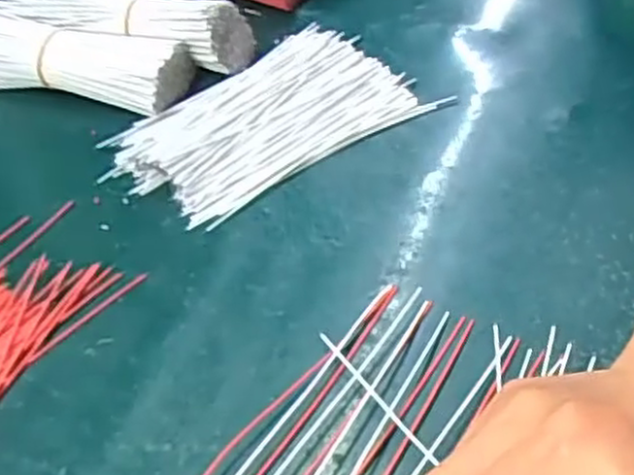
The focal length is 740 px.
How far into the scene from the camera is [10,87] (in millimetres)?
497

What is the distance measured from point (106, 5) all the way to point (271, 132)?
0.154 meters

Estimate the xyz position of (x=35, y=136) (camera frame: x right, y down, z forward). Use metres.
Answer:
(-0.159, -0.060, 0.468)

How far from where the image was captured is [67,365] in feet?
1.154

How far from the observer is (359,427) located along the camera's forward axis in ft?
1.005

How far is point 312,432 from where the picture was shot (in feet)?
1.020

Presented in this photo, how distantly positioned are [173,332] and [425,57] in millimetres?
230

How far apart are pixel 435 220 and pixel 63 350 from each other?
17.9 cm

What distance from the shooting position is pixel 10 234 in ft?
1.347

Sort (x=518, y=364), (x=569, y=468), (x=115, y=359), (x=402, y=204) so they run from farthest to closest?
(x=402, y=204) > (x=115, y=359) > (x=518, y=364) > (x=569, y=468)

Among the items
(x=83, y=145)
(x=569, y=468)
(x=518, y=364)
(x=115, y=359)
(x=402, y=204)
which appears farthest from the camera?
(x=83, y=145)

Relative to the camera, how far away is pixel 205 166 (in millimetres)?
412

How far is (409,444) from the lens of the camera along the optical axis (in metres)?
0.292

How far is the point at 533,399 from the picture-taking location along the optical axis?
228 mm

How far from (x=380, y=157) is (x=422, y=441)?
17.5 centimetres

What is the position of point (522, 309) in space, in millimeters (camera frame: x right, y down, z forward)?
(95, 33, 334)

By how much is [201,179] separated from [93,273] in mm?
71

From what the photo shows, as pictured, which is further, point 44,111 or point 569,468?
point 44,111

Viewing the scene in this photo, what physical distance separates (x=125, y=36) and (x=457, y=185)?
0.754ft

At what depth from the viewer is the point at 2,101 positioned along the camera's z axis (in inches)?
19.71

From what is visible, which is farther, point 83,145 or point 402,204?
point 83,145

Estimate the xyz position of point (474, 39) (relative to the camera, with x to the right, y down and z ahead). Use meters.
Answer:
(0.101, -0.127, 0.462)
